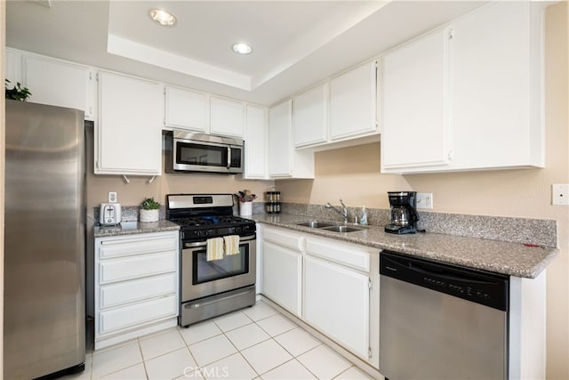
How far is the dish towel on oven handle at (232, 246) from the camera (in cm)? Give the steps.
Endpoints: (231, 235), (231, 255)
Real size: about 19.2 cm
Apparent size = 255 - 235 = 20 px
Focal length: about 260 px
Distance = focal length * real size / apparent size = 260 * 19.2 / 20 = 249.6 cm
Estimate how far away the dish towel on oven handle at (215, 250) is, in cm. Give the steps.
Endpoints: (215, 237), (215, 260)
Real size: about 21.1 cm
Apparent size = 260 - 237 = 23 px
Distance = focal length * real size / apparent size = 260 * 21.1 / 23 = 238.5 cm
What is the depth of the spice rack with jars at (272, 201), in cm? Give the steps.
Endpoints: (272, 188), (272, 213)
Real size: about 33.4 cm
Apparent size = 213 - 188 = 25 px
Distance = focal length * real size / apparent size = 260 * 33.4 / 25 = 347.4 cm
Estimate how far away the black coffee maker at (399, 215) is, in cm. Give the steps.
Endpoints: (401, 191), (401, 234)
Real size: about 32.3 cm
Apparent size = 234 - 191 = 43 px
Distance = focal length * real size / apparent size = 260 * 32.3 / 43 = 195.3 cm
